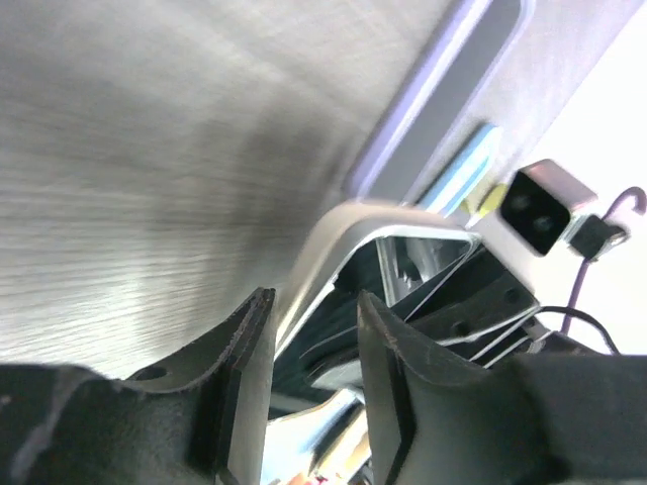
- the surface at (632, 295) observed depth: 27.4 in
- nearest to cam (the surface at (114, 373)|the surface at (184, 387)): the surface at (184, 387)
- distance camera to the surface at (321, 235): 5.3 in
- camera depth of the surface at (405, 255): 6.5 in
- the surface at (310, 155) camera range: 7.1 in
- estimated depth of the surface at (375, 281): 6.5 in
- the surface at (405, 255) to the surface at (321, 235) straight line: 1.8 in
